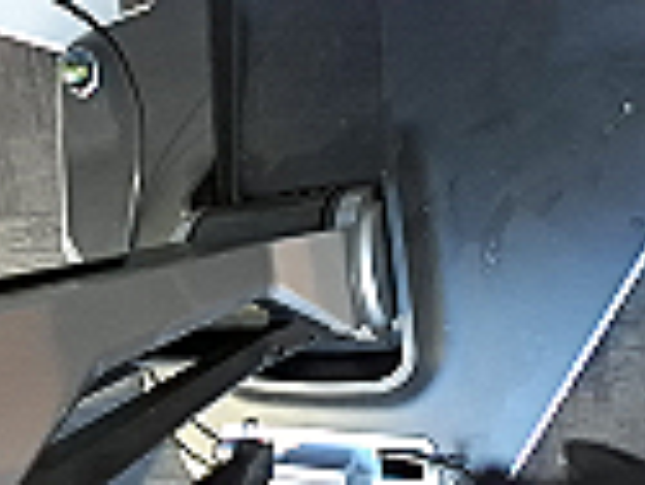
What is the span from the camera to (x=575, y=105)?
349mm

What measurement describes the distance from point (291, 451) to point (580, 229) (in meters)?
0.34

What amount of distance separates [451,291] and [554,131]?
0.16 meters

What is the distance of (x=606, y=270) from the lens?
341 millimetres

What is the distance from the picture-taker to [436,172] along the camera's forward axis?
1.293 feet

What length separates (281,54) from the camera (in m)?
0.50

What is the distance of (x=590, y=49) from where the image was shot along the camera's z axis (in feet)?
1.13

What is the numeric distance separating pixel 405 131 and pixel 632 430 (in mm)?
540

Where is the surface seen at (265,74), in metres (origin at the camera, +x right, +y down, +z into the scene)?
(-0.062, -0.186, 0.505)

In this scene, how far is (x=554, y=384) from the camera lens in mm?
359

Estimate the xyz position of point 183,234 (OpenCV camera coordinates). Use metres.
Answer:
(-0.120, -0.007, 0.400)

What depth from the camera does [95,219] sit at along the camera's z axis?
55.9 cm

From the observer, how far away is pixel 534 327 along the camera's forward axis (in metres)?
0.36

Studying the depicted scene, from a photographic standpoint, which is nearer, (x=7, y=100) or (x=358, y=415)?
(x=358, y=415)

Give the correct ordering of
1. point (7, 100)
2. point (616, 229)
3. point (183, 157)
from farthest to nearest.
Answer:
point (7, 100) → point (183, 157) → point (616, 229)

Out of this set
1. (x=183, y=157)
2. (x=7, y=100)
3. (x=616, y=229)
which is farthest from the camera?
(x=7, y=100)

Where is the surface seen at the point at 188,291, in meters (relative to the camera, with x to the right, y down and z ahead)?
(-0.059, 0.022, 0.202)

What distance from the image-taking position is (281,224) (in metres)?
0.36

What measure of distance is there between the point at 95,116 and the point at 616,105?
0.55m

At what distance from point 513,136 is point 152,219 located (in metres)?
0.39

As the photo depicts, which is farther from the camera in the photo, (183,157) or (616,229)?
(183,157)

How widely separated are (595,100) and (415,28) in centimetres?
16.5

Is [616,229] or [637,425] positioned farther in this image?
[637,425]
